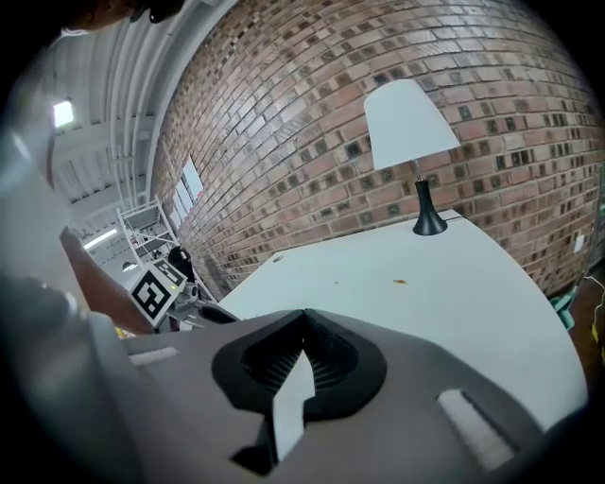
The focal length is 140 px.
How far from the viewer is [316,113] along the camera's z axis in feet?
1.34

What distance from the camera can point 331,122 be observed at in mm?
404

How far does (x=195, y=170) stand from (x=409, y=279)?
1.31 m

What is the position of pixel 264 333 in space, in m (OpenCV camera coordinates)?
(-0.019, 0.046, 0.061)

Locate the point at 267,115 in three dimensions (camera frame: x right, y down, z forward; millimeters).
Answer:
(-150, -523, 478)

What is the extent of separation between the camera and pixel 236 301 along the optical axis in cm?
44.4

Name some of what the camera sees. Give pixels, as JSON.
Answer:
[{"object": "black-stemmed lamp", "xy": [407, 122]}]

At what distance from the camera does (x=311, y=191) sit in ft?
1.82

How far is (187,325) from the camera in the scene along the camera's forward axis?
154 millimetres

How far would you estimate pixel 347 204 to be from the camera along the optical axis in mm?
514

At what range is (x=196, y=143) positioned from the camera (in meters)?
0.73

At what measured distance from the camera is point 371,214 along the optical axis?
0.49 m

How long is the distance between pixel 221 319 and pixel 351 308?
23.7 cm

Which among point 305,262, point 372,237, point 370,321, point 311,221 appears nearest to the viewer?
point 370,321

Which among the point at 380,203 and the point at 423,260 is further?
the point at 380,203

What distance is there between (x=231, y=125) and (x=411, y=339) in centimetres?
92.3

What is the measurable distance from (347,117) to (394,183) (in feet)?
0.89

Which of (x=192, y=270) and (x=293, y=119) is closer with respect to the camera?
(x=293, y=119)
